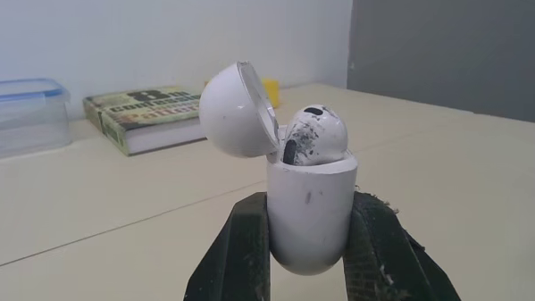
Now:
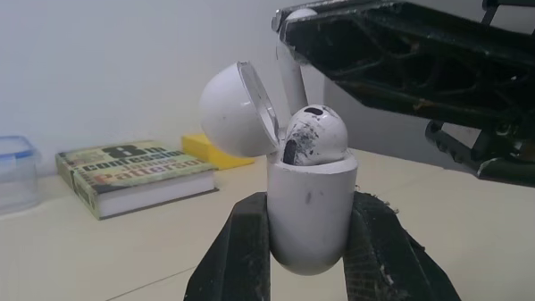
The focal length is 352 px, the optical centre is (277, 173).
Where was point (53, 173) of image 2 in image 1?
[82, 118]
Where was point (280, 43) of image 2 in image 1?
moved
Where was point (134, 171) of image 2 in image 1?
[159, 111]
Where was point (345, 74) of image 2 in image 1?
moved
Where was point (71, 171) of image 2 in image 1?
[98, 113]
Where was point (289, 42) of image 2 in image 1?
moved
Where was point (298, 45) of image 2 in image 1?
moved
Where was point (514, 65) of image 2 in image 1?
moved
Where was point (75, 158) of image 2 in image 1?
[102, 101]
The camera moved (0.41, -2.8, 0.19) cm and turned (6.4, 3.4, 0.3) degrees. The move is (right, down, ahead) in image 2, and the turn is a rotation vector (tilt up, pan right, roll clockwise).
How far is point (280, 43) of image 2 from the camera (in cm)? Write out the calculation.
In image 1: it moved, so can't triangulate
Depth by eye ≈ 8.2 cm
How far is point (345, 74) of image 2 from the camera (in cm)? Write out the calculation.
In image 1: it moved, so can't triangulate
Depth by eye ≈ 8.0 cm
